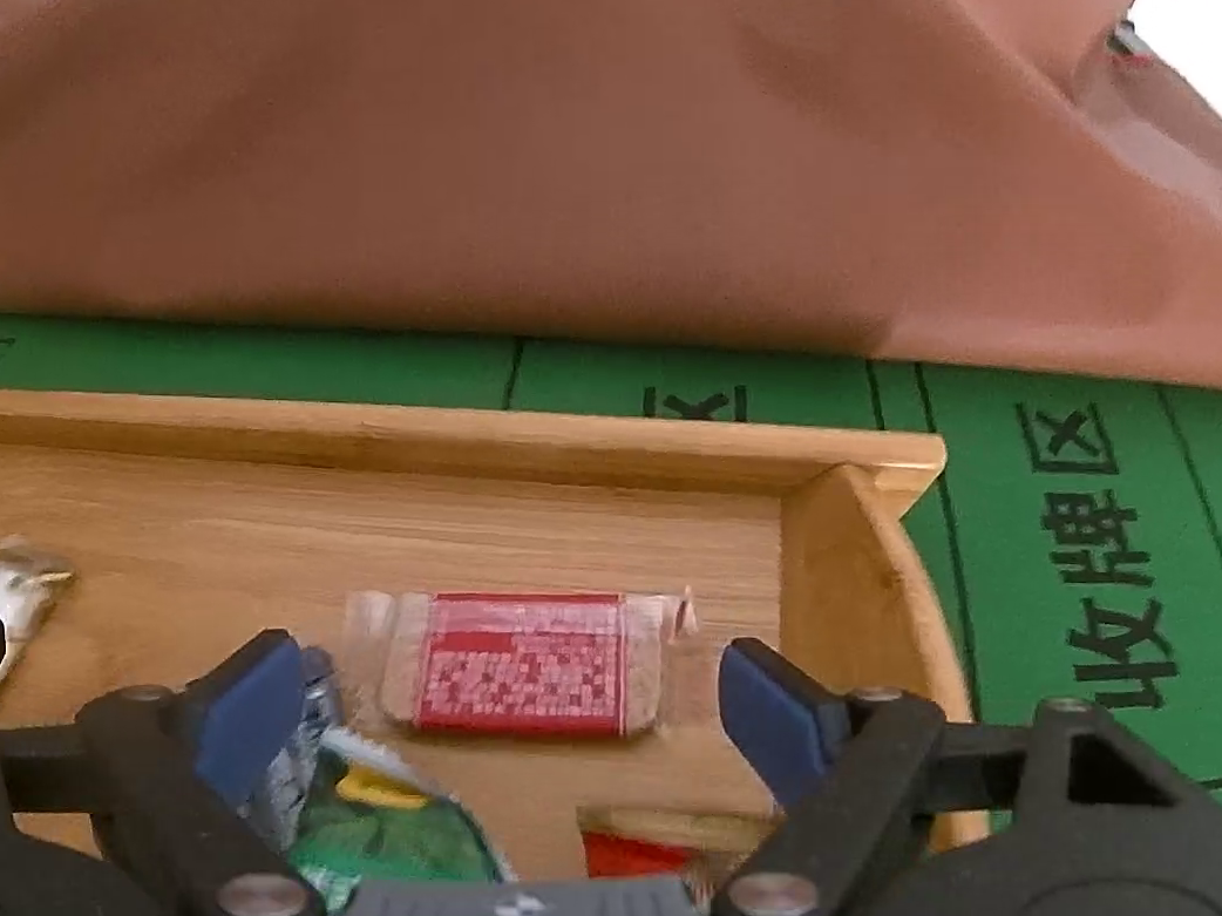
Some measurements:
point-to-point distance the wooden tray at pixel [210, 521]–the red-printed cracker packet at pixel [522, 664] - 106 mm.
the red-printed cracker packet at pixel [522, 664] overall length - 78 mm.
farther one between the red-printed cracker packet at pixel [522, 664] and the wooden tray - The wooden tray.
